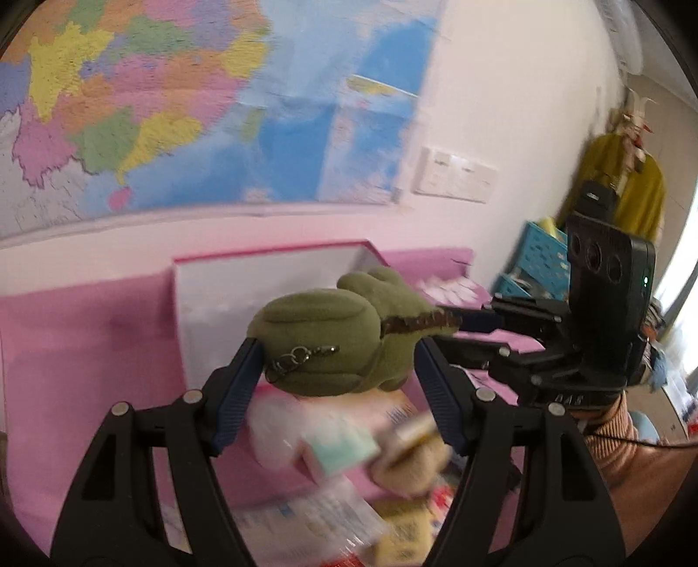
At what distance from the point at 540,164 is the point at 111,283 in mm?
1042

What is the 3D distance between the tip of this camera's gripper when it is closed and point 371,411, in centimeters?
15.3

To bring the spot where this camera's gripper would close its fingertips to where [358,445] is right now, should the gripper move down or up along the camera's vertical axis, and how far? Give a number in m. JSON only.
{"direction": "down", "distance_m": 0.121}

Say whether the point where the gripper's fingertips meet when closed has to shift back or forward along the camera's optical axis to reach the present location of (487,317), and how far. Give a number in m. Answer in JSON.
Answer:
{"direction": "forward", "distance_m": 0.036}

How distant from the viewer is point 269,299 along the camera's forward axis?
393 mm

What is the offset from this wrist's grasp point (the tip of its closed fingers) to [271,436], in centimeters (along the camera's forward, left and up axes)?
(2.9, 4.7, -7.9)

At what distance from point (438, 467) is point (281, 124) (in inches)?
16.30

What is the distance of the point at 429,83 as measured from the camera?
320mm

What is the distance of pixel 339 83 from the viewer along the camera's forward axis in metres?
0.276

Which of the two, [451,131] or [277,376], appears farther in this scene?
[451,131]

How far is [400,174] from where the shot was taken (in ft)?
1.344

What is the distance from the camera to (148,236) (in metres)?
0.282

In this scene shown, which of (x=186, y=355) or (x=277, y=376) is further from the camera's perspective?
(x=186, y=355)

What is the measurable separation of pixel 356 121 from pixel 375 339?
0.320 metres

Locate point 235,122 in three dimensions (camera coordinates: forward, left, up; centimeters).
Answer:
(25.5, 11.8, 17.4)

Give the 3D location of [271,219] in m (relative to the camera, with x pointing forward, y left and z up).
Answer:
(0.360, 0.094, 0.077)

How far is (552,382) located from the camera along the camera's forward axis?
0.097 meters

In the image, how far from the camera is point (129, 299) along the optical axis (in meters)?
0.288

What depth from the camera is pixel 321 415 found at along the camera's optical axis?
8.87 inches

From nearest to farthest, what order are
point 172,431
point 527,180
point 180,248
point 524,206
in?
point 172,431, point 180,248, point 527,180, point 524,206

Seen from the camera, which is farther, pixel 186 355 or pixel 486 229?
pixel 486 229

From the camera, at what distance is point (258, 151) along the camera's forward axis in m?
0.292

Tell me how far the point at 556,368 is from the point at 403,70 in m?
0.391

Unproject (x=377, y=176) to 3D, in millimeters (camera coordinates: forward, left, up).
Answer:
(395, -59, 152)

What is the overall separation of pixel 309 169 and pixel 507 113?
0.467m

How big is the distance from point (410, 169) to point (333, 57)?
22.5cm

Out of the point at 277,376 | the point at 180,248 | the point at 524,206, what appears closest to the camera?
the point at 277,376
